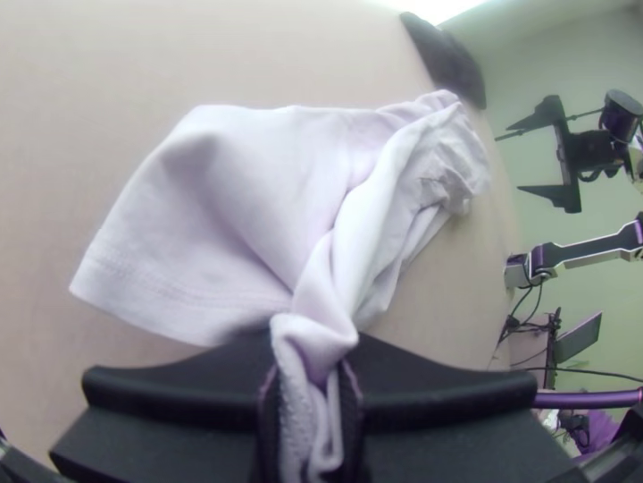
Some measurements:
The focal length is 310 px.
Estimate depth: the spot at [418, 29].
50.5 centimeters
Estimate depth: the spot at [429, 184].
35.5 centimeters
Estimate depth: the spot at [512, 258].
66.0 centimeters
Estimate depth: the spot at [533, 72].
133.0 centimeters
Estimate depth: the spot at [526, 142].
134.7 centimeters
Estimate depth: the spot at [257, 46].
26.0 centimeters
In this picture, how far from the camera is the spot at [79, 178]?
14.9 centimeters
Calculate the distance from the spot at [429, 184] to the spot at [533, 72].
180.1 centimeters
